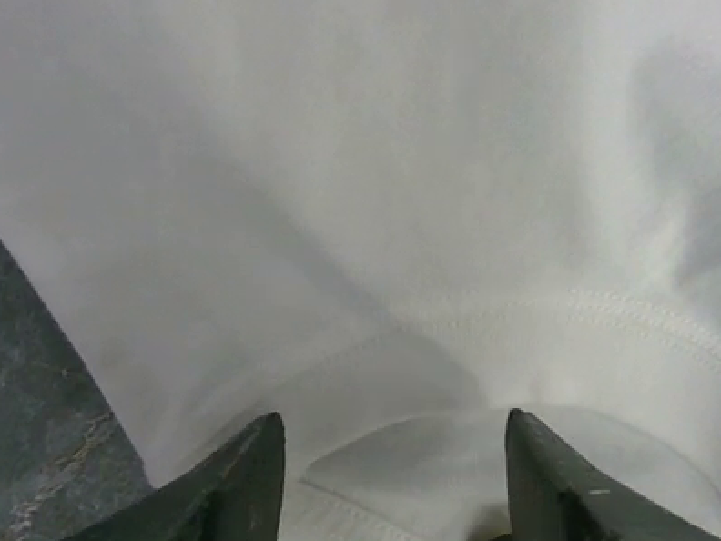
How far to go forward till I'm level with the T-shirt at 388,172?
3.2 cm
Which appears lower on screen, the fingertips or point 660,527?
point 660,527
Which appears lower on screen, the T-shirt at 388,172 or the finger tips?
the finger tips
